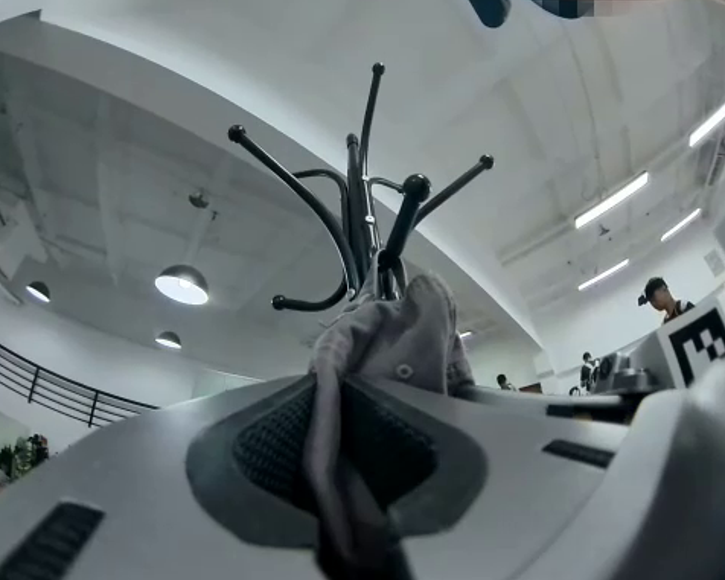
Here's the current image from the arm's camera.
Q1. Tell me the distance from the viewpoint to the grey cap at (398, 334). Use centimeters.
A1. About 12 centimetres.

Q2. Does the spot at (434, 251) lie farther from the camera than the spot at (226, 177)?
A2. Nope.

Q3. Along the viewing direction, how far away is the spot at (459, 264) in centimeters?
A3. About 172 centimetres.

